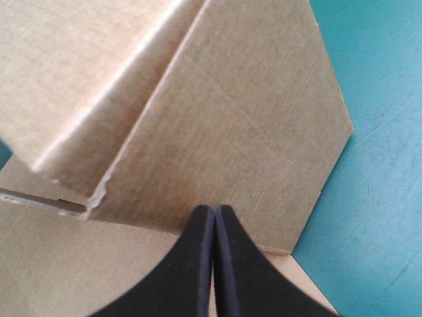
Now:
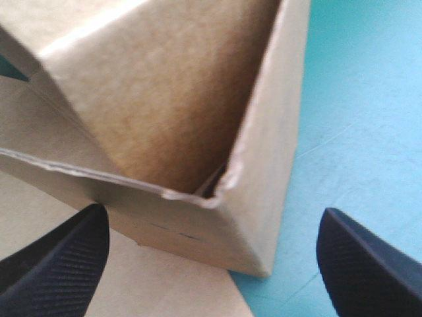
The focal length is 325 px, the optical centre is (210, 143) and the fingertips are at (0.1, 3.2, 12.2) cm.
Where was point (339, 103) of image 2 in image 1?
[397, 72]
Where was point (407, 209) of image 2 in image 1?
out of view
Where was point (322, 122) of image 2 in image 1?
[380, 98]
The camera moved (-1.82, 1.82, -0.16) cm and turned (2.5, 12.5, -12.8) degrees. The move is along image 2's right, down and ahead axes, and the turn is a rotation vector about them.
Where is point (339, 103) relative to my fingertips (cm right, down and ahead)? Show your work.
Same point in image 1: (397, 72)
Lens distortion: small
With the camera's turn undone = (397, 72) rotated by (-2.5, -12.5, 12.8) degrees = (320, 124)
Shift in y = 124 - 103 = 21 px
Pixels from centre = 124 - 143 = -19 px
Depth = (focal length × move down - pixels from centre × move ahead) / shift = (325 × 1.82 - (-19) × (-0.16)) / 21 = (591.5 - 3.04) / 21 = 588.46 / 21 = 28.0 cm
Right of the camera = (x - centre x) × depth / focal length = (339 - 210) × 28.0 / 325 = 11.1 cm
Down from the camera = (y - centre y) × depth / focal length = (103 - 143) × 28.0 / 325 = -3.4 cm
From the fingertips = (right, down, depth) - fingertips = (11.1, -3.4, 28.0) - (0.1, 3.2, 12.2) = (11.0, -6.6, 15.8) cm
Between the fingers? no
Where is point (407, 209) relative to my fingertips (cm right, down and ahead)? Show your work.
Same point in image 1: out of view, so can't triangulate
Depth by eye ≈ 23.2 cm
Right of the camera ≈ 13.9 cm
Down from the camera ≈ 4.7 cm
From the fingertips = (right, down, depth) - fingertips = (13.9, 4.7, 23.2) - (0.1, 3.2, 12.2) = (13.8, 1.5, 11.0) cm
Between the fingers? no
